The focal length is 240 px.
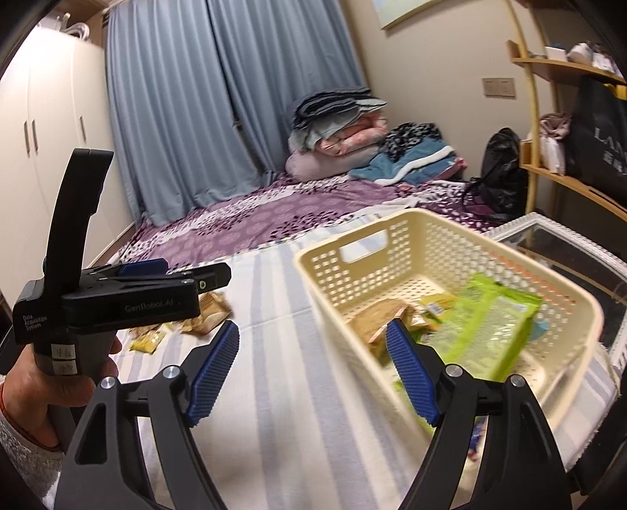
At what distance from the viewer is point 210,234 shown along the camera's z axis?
1.034m

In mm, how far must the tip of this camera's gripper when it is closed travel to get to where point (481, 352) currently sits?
127

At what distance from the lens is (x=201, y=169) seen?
1.414 m

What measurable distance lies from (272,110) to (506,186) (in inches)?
57.26

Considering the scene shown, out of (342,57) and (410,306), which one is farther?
(342,57)

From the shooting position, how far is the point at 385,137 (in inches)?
48.97

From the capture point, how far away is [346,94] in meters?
1.125

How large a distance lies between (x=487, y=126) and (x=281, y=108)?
52.43 inches

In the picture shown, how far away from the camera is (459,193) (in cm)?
85.5

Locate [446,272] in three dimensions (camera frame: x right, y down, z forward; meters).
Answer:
(0.180, 0.019, 0.291)

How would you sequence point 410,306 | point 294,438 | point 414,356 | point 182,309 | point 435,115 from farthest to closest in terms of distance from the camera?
point 435,115
point 410,306
point 294,438
point 182,309
point 414,356

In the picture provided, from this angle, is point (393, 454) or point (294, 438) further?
point (294, 438)

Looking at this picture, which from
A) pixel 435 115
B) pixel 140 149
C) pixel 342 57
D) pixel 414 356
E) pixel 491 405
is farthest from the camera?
pixel 342 57

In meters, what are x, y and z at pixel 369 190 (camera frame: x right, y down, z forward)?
(0.256, -0.308, 1.051)

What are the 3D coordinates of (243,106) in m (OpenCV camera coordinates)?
(-0.445, -0.969, 1.268)

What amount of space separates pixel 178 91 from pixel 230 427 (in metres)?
1.747

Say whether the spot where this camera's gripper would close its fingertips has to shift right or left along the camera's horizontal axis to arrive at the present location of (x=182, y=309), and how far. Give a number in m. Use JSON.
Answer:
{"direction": "left", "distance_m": 0.069}

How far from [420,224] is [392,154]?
99.1 centimetres

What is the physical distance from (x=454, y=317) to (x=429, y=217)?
167 mm

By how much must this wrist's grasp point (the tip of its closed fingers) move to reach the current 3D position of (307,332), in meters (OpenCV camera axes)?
(-0.008, 0.061, 0.181)

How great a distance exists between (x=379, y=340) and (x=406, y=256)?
159 mm

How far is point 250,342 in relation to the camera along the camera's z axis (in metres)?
0.314

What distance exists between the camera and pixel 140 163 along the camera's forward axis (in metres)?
1.229

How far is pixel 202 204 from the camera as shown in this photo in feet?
4.867

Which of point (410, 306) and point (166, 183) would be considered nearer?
point (410, 306)

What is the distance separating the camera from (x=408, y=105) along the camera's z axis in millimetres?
1196

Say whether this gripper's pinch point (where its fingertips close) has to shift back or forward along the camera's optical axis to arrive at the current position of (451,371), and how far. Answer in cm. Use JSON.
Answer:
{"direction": "back", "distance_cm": 6.0}
